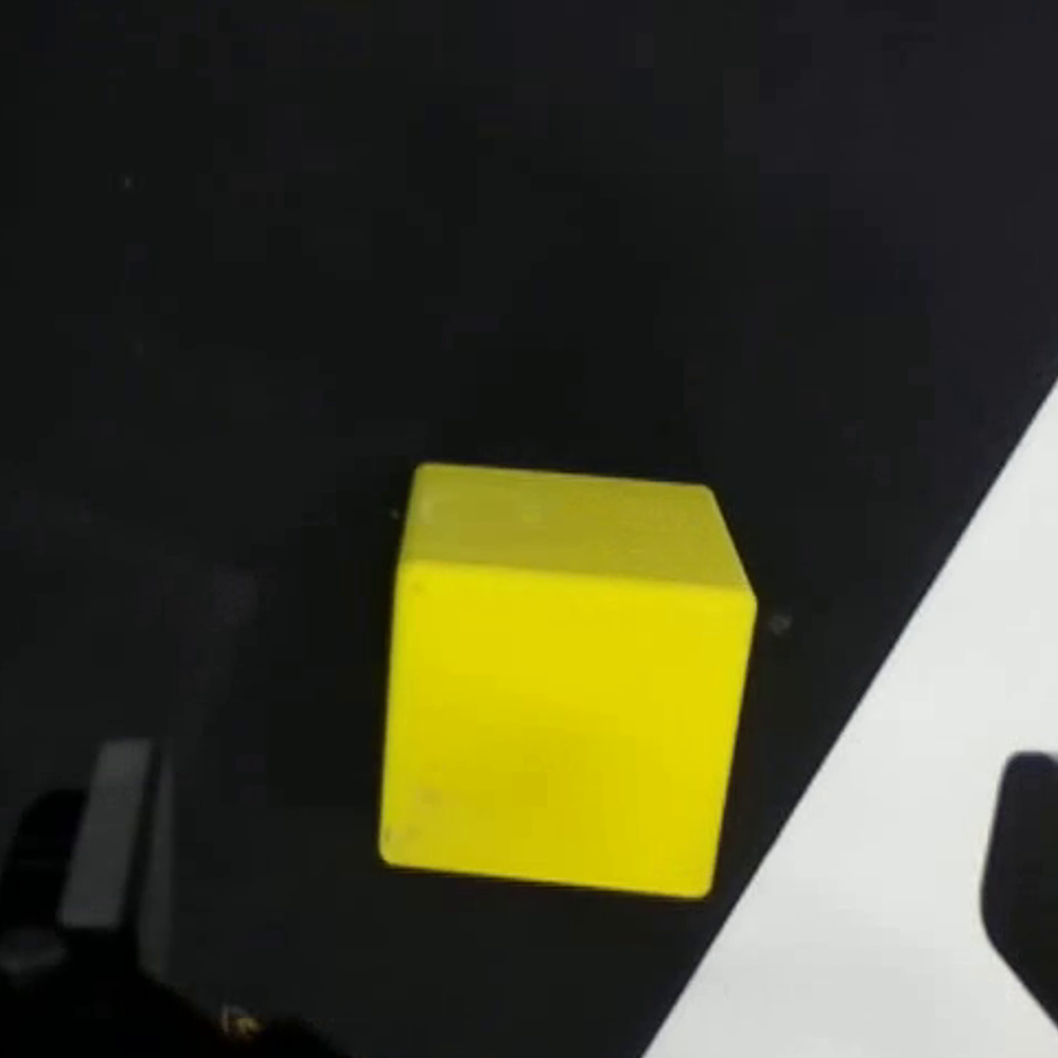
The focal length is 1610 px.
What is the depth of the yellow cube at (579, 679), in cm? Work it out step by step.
True size ≈ 4.8 cm
Edges: (390, 658), (739, 697)
Size in the image = sqrt((739 - 390)^2 + (697 - 658)^2) = 351 px
Depth = focal length * true size / size in the image = 1610 * 4.8 / 351 = 22.0 cm
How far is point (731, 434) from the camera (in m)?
0.272
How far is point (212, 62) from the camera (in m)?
0.258
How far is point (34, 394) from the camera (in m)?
0.284
